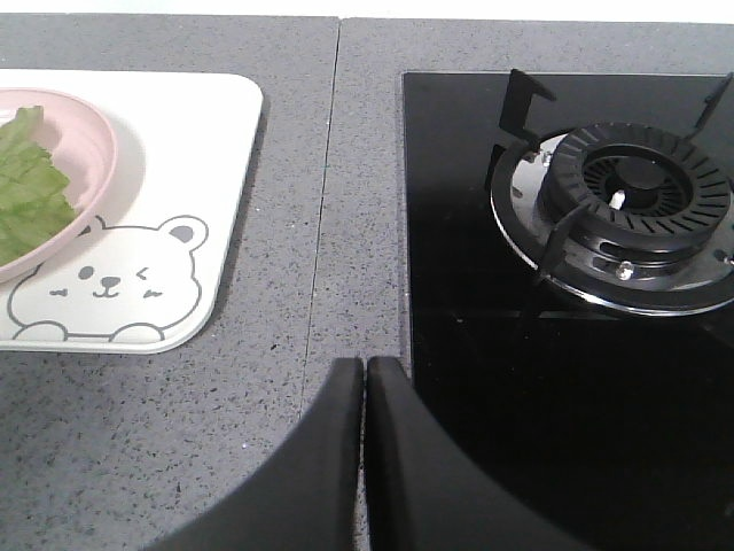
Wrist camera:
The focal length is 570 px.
The gas burner at (625,196) lies at roughly 361 mm from the camera.
For the fingertips to be even with the tray at (219,184), the arm must advance 306 mm.
The lettuce at (30,184) sits 352 mm from the gripper's fingertips.
The left/right displacement of the gas burner at (625,196) relative to the tool tip is 166 mm to the right.
